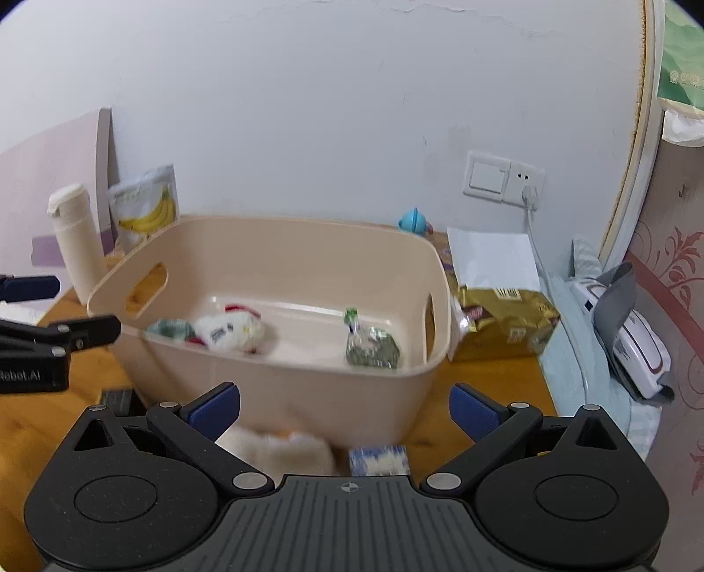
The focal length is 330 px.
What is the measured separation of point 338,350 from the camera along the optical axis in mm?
351

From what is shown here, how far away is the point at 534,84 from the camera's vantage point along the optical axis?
1.427ft

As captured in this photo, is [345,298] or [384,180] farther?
[384,180]

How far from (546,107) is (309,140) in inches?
18.48

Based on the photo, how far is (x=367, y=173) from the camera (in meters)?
0.589

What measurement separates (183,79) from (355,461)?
2.322 ft

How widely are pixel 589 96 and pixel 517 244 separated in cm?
43.6

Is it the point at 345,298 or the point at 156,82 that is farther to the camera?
the point at 156,82

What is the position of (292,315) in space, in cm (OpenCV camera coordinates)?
(-6.8, 0.7, 39.0)

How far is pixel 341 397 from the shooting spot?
7.77 inches

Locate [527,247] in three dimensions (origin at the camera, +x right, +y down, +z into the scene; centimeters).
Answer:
(23.1, -8.1, 37.8)

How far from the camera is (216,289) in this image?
0.401 metres

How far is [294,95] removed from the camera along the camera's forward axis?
502mm

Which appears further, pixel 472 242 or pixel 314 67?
pixel 314 67

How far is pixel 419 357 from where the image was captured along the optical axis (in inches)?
11.42

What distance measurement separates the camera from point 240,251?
1.215ft

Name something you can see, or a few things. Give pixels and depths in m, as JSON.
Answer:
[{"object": "grey strap", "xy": [611, 309], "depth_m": 0.395}, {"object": "blue-white packet", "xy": [379, 460], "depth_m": 0.234}, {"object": "basket", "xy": [264, 229], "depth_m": 0.354}, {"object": "gold packet", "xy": [506, 326], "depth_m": 0.320}]
